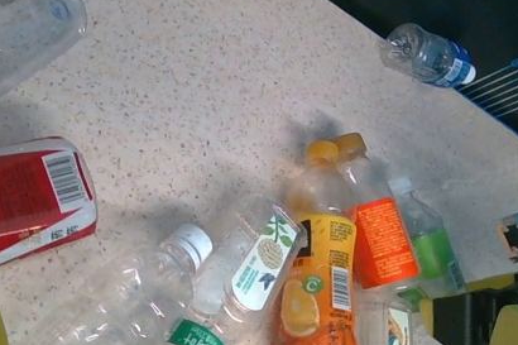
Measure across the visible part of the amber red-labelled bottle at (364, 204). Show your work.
Actual size ≈ 15.5 cm
Endpoints: (342, 135), (393, 291)
Size in pixels = √((393 - 342)² + (291 - 135)²) = 164 px
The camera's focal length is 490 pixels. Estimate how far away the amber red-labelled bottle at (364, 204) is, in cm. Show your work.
Depth = focal length · actual size / size in pixels = 490 · 15.5 / 164 = 46.3 cm
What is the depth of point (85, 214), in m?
0.284
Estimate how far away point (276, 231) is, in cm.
37.3
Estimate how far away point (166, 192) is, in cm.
39.5
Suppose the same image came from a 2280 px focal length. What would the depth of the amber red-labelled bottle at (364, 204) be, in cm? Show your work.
Depth = focal length · actual size / size in pixels = 2280 · 15.5 / 164 = 215.5 cm
